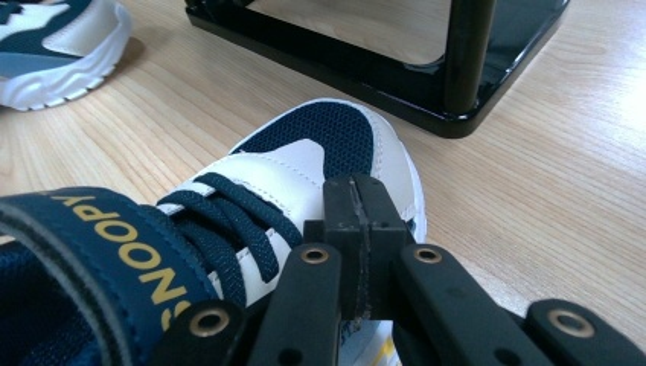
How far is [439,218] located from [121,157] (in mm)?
199

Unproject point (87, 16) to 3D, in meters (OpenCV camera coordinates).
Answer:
(-0.177, -0.125, 0.248)

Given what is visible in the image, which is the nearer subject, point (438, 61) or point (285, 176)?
point (285, 176)

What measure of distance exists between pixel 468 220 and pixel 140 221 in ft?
0.419

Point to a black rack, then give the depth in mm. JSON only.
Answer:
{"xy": [381, 69], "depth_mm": 195}

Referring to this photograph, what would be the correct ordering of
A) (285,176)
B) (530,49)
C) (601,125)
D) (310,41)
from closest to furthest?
1. (285,176)
2. (601,125)
3. (530,49)
4. (310,41)

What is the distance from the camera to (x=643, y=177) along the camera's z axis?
141 mm

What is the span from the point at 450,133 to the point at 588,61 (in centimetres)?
9.3

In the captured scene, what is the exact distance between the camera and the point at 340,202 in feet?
0.285

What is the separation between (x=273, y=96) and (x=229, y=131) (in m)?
0.038

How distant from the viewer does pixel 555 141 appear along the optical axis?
0.522 feet

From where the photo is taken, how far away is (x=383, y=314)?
0.076 meters

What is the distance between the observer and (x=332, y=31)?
0.248 metres

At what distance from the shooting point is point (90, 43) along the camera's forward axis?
252 millimetres

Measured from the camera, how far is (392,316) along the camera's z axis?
0.246ft

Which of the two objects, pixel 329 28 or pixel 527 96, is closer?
pixel 527 96

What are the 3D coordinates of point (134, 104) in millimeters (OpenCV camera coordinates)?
(-140, -58, 247)

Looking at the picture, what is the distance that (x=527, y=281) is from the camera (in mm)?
128
